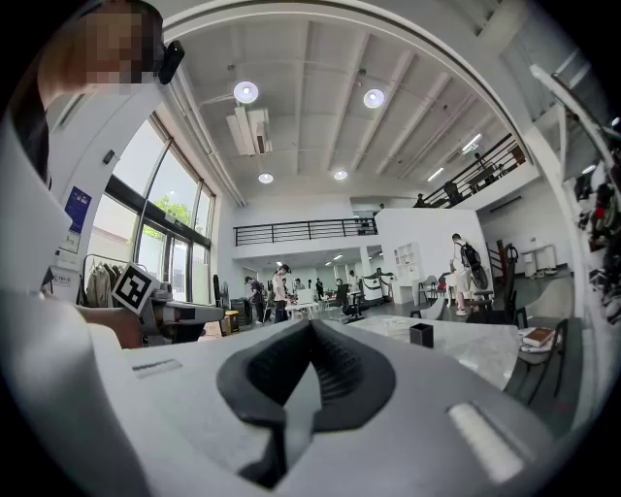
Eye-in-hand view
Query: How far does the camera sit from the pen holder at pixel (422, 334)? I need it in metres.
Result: 0.55 m
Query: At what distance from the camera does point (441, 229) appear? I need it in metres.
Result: 3.26 m
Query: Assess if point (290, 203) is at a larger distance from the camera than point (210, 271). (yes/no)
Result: yes
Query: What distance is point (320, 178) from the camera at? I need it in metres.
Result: 6.70 m
